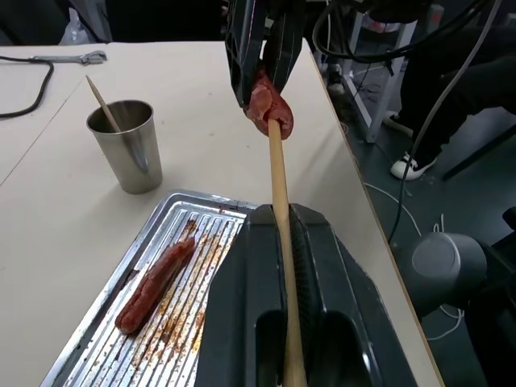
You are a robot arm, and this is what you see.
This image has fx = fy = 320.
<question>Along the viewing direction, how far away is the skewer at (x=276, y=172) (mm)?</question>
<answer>approx. 108 millimeters</answer>
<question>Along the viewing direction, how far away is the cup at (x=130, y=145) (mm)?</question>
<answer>approx. 307 millimeters</answer>
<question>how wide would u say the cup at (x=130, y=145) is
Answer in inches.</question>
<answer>approx. 2.1 inches</answer>
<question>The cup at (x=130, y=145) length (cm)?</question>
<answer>approx. 9.8 centimeters</answer>
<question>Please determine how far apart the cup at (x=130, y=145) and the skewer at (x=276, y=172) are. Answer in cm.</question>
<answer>approx. 23.9 centimeters</answer>
